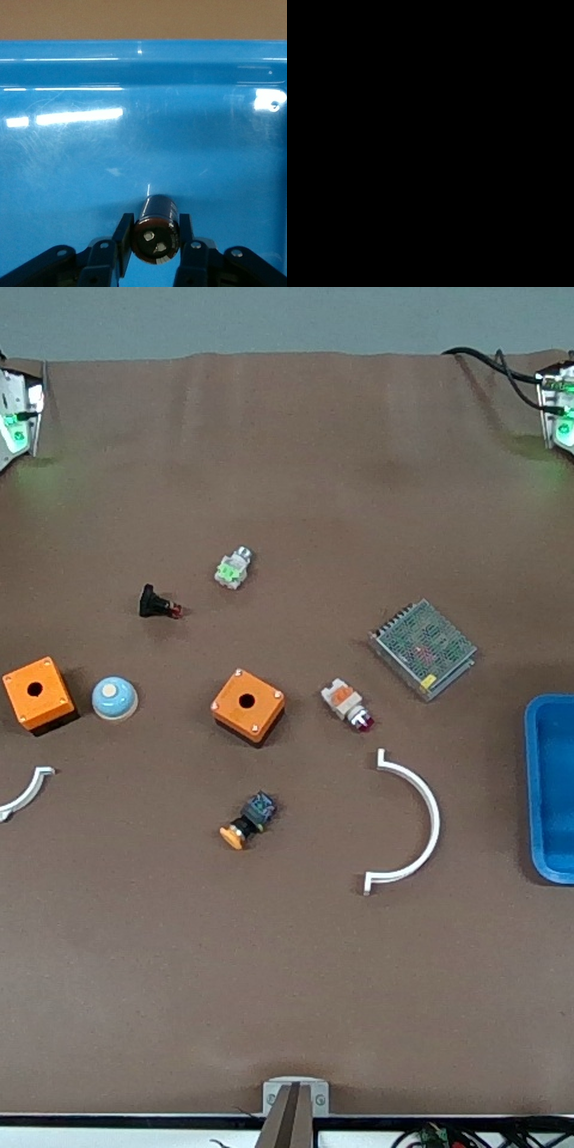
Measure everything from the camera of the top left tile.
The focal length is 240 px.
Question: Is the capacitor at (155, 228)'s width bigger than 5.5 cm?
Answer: no

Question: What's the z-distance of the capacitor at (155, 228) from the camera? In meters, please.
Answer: 0.139 m

